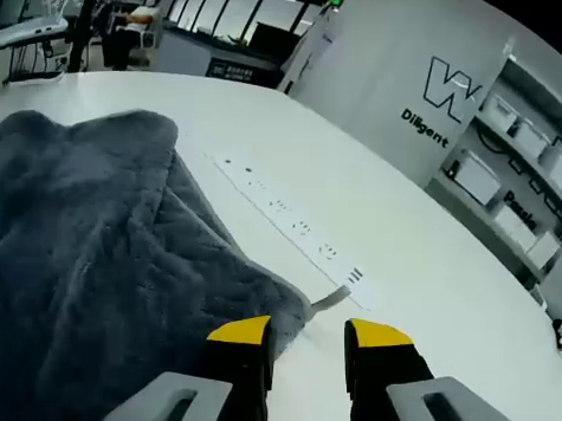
### Which of pixel x=272, y=183 and pixel x=194, y=59 is at the greater distance from the camera?
Pixel x=194, y=59

### what is distance between pixel x=134, y=30 and pixel x=127, y=128
296.5 cm

### Tell me how far into the scene pixel x=484, y=298 sits, measured from the camera.
34.5 cm

### how far away is pixel x=134, y=30 from the camera in this shot
193.5 cm

### Which is farther from the spot the photo was taken from, pixel x=401, y=52 or pixel x=127, y=128?
Pixel x=401, y=52

### What's the depth to pixel x=327, y=212?
35.5 cm

